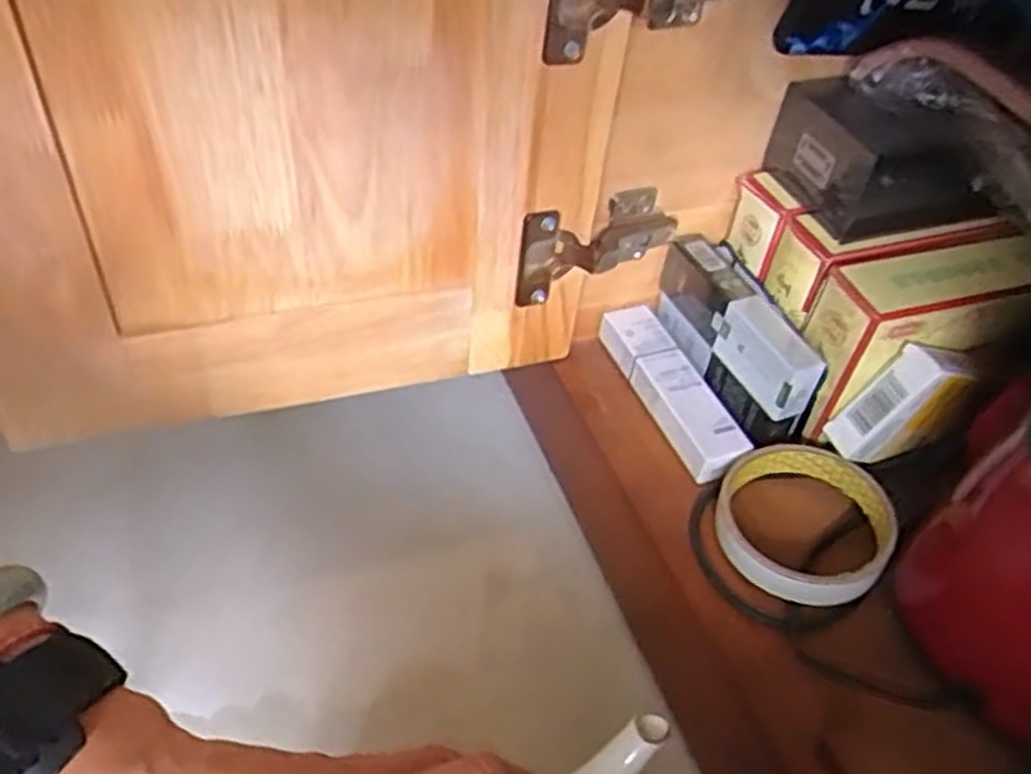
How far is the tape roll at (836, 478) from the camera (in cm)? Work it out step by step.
Opposite edges: (714, 527), (898, 527)
Actual size ≈ 9.2 cm
Size in pixels = 898 − 714 = 184 px
Focal length ≈ 860 px
Distance = focal length × actual size ÷ size in pixels = 860 × 9.2 ÷ 184 = 43.0 cm
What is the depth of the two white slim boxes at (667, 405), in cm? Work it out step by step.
Opposite edges: (615, 309), (725, 470)
Actual size ≈ 11.2 cm
Size in pixels = √((725 − 615)² + (470 − 309)²) = 195 px
Distance = focal length × actual size ÷ size in pixels = 860 × 11.2 ÷ 195 = 49.4 cm
